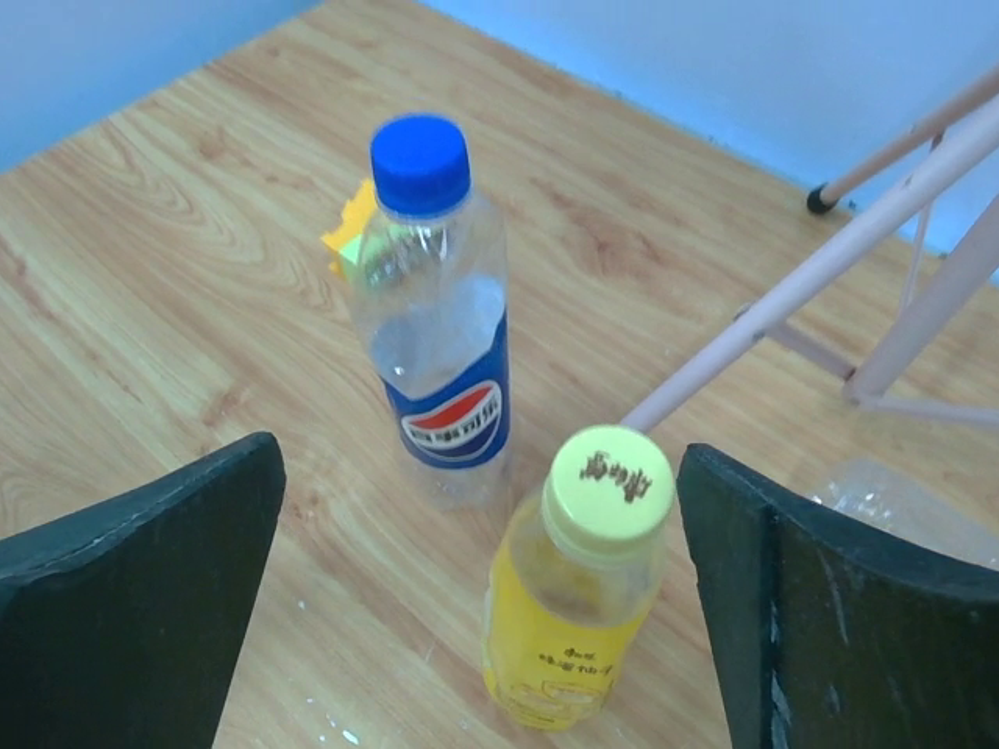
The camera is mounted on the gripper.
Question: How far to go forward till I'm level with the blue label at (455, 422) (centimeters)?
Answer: 8.5

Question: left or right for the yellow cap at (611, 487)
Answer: right

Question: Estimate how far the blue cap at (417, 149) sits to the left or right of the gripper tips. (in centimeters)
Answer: left 2.1

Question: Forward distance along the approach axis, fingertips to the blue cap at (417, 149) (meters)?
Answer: 0.099

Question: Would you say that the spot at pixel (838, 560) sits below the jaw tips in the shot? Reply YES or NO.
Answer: YES

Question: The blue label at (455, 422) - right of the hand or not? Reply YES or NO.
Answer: NO

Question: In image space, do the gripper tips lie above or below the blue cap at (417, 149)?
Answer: below

